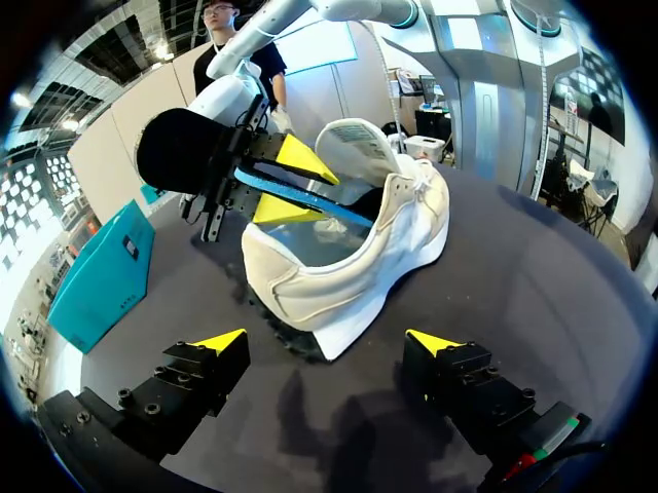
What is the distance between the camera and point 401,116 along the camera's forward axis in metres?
2.403

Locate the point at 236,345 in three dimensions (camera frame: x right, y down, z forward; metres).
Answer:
(-0.044, 0.045, 0.092)

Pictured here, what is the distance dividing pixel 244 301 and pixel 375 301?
16.2 centimetres

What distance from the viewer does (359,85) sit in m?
2.024

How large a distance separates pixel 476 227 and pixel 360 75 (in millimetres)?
2673

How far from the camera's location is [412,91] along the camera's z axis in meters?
2.152

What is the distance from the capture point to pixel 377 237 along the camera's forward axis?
15.2cm

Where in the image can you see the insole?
(308, 202)

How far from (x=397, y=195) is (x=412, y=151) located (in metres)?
2.279

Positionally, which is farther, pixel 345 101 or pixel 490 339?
pixel 345 101

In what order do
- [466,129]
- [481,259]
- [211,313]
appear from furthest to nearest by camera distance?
[466,129], [211,313], [481,259]

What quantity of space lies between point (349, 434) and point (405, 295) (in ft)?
0.470

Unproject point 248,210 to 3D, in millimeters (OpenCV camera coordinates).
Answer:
(-59, -31, 153)

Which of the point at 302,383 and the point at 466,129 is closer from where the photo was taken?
the point at 302,383

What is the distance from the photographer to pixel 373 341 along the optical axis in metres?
0.181

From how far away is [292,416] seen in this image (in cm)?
14.3

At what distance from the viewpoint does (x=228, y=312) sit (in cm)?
24.3

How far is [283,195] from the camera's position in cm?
12.8

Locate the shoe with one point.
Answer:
(361, 247)
